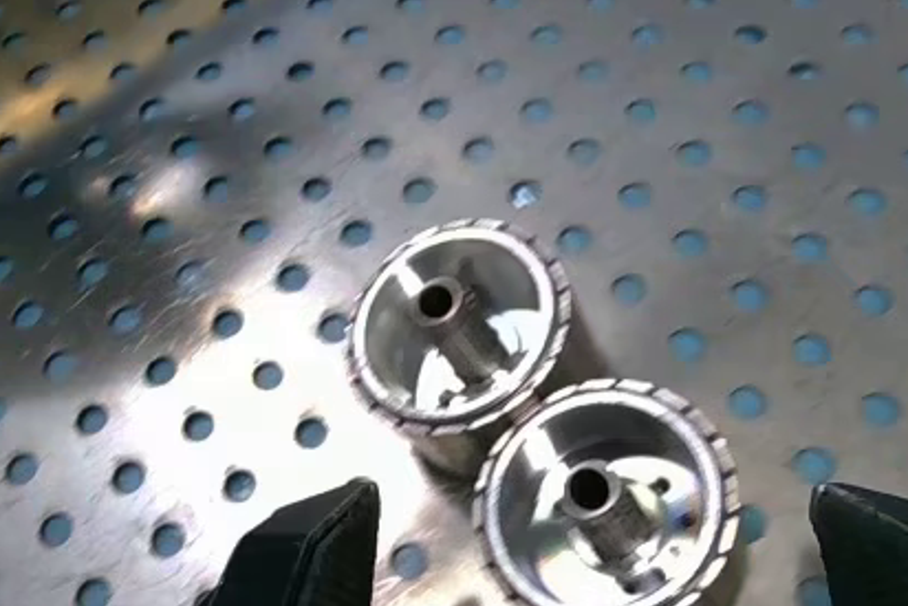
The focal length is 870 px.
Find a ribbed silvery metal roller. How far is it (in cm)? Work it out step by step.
Position in the image: (609, 492)
Opposite edges: (474, 523), (739, 514)
Size in the image = √((739 − 474)² + (523 − 514)²) = 265 px
Physical size ≈ 3.4 cm
Depth = focal length × physical size / size in the image = 870 × 3.4 / 265 = 11.2 cm
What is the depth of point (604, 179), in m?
0.17
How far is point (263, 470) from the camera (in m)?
0.15
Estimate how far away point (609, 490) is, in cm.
10.6
